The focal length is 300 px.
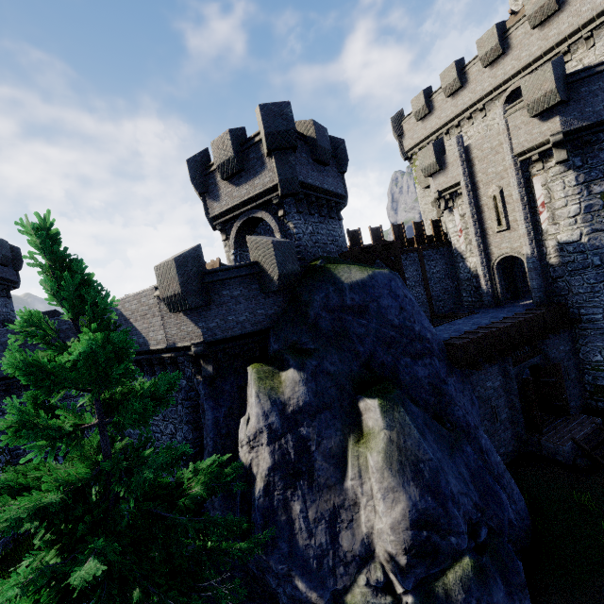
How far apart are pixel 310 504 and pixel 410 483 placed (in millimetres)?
2787

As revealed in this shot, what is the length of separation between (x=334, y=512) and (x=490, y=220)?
1874cm

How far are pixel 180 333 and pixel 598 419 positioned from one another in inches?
736

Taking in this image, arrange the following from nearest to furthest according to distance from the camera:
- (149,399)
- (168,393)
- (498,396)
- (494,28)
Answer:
1. (149,399)
2. (168,393)
3. (498,396)
4. (494,28)

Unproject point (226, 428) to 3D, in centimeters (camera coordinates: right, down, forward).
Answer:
(-267, 452, 1076)

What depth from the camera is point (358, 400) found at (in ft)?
31.0

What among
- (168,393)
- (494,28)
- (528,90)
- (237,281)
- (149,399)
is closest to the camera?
(149,399)

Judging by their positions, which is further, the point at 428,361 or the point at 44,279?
the point at 428,361

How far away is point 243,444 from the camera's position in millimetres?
9414

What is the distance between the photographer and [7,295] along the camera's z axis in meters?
22.0

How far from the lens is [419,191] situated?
2805cm

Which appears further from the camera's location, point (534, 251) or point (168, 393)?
point (534, 251)

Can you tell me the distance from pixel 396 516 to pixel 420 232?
19.8 meters

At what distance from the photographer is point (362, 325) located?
37.1 ft

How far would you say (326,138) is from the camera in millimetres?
15094

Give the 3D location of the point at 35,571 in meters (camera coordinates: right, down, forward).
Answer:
(-3.75, 3.79, 4.25)

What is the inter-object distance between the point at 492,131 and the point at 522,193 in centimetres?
433

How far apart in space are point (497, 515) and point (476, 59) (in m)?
27.0

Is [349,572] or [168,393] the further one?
[349,572]

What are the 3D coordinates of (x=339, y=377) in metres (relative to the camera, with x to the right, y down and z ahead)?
(1.23, 2.47, 9.93)

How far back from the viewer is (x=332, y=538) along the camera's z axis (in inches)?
316

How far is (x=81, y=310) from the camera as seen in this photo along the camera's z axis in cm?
648

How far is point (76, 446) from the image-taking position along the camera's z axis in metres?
5.93
